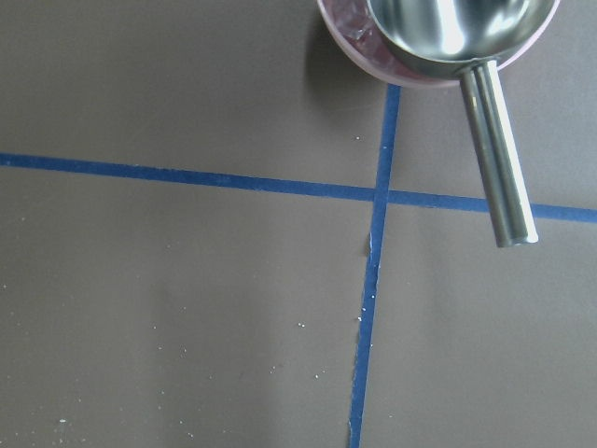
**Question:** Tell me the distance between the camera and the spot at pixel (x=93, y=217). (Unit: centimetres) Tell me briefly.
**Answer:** Around 33.4 centimetres.

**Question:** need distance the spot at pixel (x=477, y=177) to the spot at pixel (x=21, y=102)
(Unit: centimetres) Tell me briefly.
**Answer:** Best guess: 35.2 centimetres.

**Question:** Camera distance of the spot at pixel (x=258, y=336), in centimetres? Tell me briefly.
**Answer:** It's about 33.5 centimetres away.

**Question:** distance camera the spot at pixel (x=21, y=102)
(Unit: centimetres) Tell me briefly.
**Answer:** Around 33.1 centimetres.

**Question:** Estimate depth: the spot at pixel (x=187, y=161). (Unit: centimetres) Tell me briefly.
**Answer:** Around 33.0 centimetres.

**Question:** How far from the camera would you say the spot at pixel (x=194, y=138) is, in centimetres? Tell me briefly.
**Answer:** It's roughly 32.8 centimetres from the lens.

